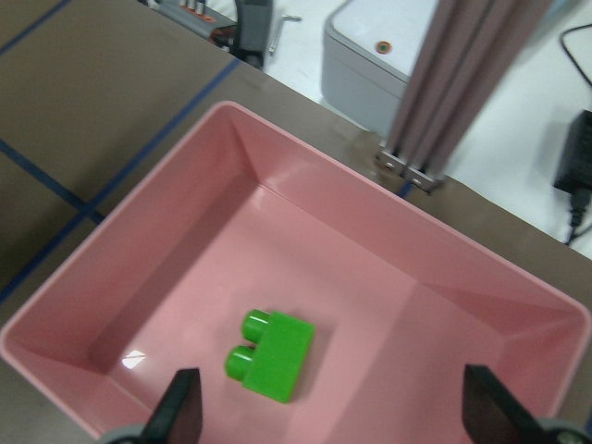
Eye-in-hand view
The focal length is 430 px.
[request] From where this photo was taken, how far away is the aluminium post? Roughly is fine. Spell it out.
[reply] thirty centimetres
[request] If we only count the gripper's forward direction, how far is the green brick from the fingertips? Roughly is fine. Spell it out.
[reply] seventeen centimetres
[request] In the wrist-mounted camera's frame, is an up or a down shift needed to point at the aluminium post?
[reply] up
[request] Please say if the aluminium post is on the left or right of the tool.
[reply] right
